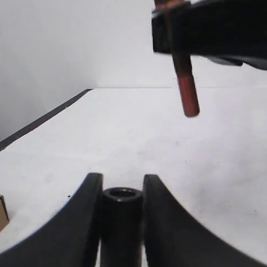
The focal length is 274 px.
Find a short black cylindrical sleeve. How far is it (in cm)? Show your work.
Location: (121, 222)
Edge pixels: (101, 226), (142, 227)
Apparent size = √((142 - 101)² + (227 - 226)²) = 41 px
Real size ≈ 1.6 cm
Distance from the camera = focal length · real size / apparent size = 274 · 1.6 / 41 = 10.7 cm
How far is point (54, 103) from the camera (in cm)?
96.5
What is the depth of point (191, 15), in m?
0.14
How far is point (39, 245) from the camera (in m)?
0.07
